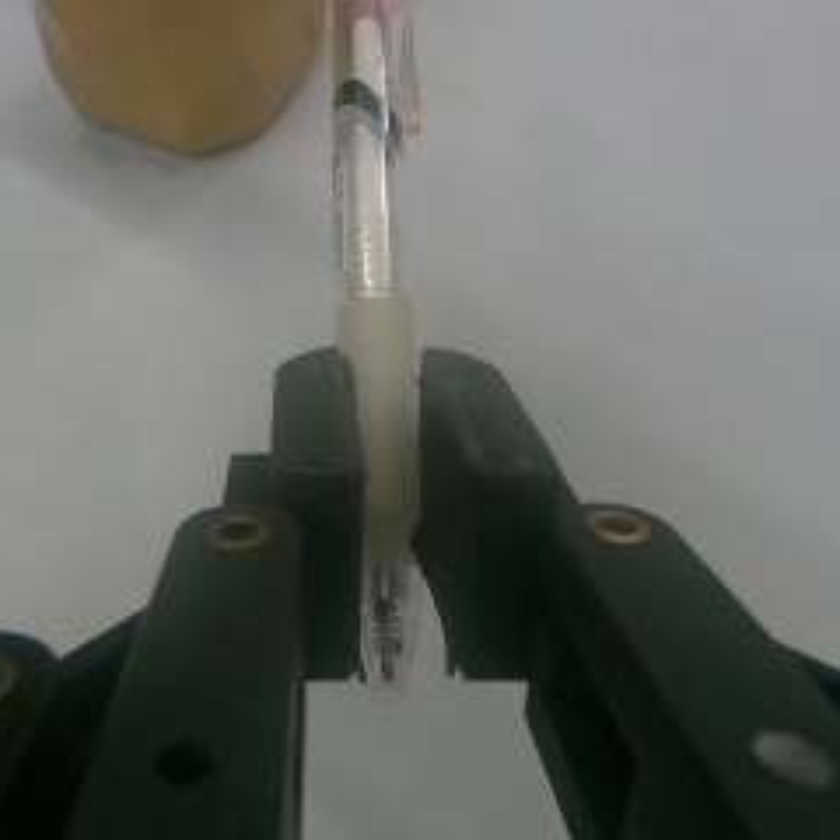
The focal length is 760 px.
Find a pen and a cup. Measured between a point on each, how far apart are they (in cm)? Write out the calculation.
Pen: at (369, 194), depth ≈ 10.6 cm
Cup: at (176, 71), depth ≈ 19.2 cm
Offset across the image ≈ 7.2 cm
Depth offset = 19.2 − 10.6 = 8.6 cm
Distance = √(offset across the image² + depth offset²) = √(7.2² + 8.6²) = 11.2 cm
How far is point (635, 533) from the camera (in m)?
0.074
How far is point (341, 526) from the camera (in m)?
0.079
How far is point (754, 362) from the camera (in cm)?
17.7
